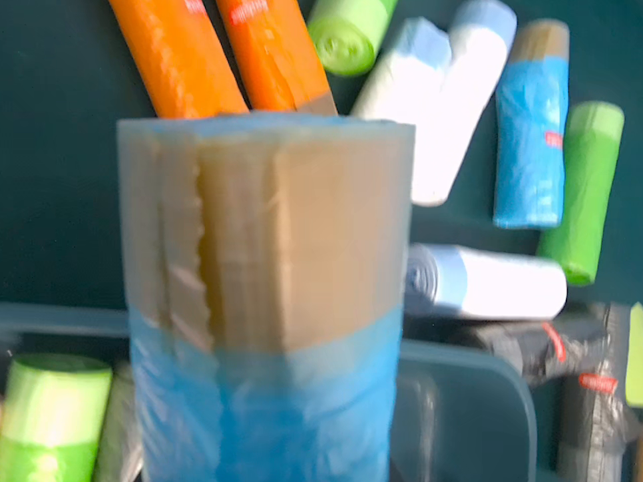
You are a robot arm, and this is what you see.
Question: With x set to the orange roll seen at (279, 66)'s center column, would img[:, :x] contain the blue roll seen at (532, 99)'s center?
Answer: no

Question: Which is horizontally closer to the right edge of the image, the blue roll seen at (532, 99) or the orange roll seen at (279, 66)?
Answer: the blue roll

